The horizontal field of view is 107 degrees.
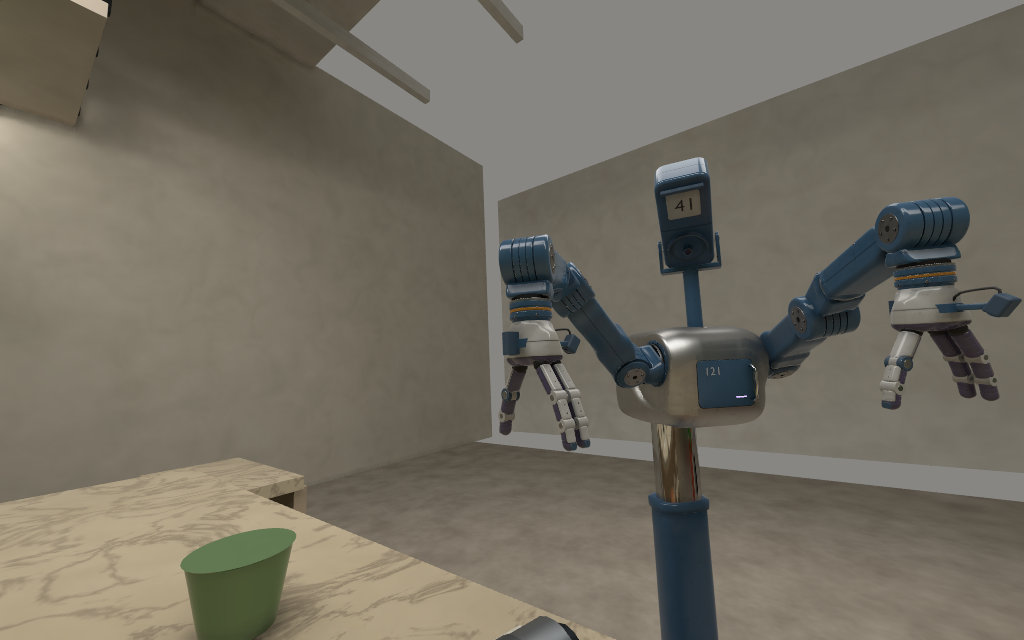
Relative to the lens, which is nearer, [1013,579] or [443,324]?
[1013,579]

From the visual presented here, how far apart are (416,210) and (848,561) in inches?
251.36

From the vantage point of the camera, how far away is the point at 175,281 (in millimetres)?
3751

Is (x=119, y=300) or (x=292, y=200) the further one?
(x=292, y=200)

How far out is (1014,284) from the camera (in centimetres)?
404.2

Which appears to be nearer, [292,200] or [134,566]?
[134,566]

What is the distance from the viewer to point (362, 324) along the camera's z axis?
17.493ft

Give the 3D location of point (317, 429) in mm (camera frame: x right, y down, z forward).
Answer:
(-2399, 1350, 4688)

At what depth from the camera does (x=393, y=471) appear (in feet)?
16.587

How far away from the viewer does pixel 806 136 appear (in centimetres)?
521.3

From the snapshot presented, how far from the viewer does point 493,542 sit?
2.878 meters

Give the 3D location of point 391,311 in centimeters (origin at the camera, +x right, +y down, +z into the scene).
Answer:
(-182.0, -12.8, 574.2)

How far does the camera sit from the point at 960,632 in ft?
5.794

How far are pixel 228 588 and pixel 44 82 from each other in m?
4.328

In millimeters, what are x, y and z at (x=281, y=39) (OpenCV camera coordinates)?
(-2831, -3445, 4669)

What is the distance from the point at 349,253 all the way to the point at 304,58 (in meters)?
2.549

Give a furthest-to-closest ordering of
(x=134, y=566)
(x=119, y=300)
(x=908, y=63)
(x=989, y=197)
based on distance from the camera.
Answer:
(x=908, y=63) → (x=989, y=197) → (x=119, y=300) → (x=134, y=566)

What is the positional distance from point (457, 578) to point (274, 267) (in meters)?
4.720

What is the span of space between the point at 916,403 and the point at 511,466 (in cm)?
484.1

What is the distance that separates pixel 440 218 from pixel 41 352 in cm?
495.1

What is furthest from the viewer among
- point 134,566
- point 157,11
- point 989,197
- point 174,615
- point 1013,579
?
point 989,197

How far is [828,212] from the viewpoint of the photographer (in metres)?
5.013

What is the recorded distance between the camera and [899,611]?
1926 millimetres
